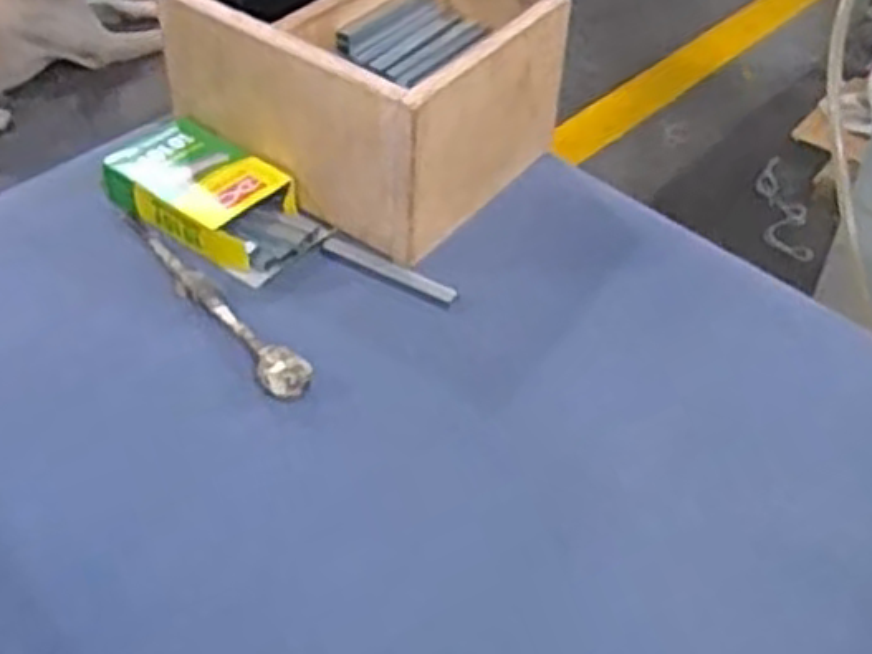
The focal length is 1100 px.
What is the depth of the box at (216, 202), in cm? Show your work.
Endpoints: (125, 145), (308, 251)
Actual span ≈ 14.5 cm
Apparent span = √((308 - 125)² + (251 - 145)²) = 211 px
Distance from the camera = focal length · actual span / apparent span = 1100 · 14.5 / 211 = 75.6 cm
